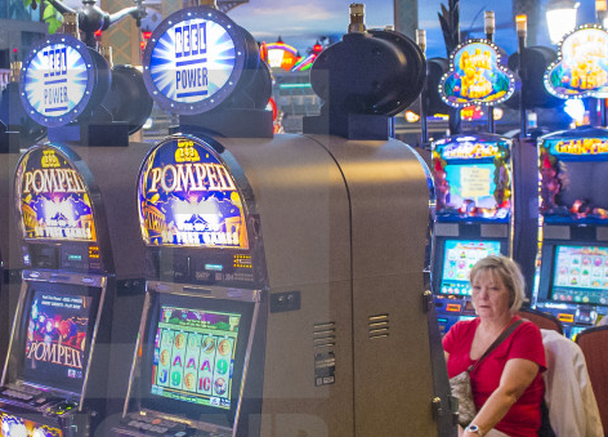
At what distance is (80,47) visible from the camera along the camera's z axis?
4642mm

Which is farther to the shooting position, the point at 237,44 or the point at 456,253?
the point at 456,253

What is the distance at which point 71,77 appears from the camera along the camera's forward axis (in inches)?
185

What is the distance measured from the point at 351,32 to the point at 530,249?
3.78 metres

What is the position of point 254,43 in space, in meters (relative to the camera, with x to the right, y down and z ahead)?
(-0.19, -0.65, 3.81)

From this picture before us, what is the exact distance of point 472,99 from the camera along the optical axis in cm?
828

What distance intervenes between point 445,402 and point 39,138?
9.47ft

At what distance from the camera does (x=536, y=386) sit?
4555 mm

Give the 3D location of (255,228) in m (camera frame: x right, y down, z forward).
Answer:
(-0.17, 0.03, 3.54)

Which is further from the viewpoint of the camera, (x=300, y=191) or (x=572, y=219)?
(x=572, y=219)

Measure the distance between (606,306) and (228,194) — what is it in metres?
4.08

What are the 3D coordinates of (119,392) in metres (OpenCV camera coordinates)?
(-0.78, 0.74, 4.31)

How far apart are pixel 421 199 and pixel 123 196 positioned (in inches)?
52.6

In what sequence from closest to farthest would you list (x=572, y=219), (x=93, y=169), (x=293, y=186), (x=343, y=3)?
(x=293, y=186)
(x=93, y=169)
(x=572, y=219)
(x=343, y=3)

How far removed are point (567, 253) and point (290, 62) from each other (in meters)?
3.89

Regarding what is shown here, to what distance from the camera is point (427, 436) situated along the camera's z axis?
4.09 m

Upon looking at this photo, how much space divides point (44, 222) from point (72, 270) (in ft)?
0.94

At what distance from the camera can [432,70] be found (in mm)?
8962

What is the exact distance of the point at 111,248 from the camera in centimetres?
441

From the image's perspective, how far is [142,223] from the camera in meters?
4.03

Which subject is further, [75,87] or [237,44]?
[75,87]

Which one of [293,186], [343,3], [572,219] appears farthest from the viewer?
[343,3]

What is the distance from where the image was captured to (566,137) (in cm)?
724
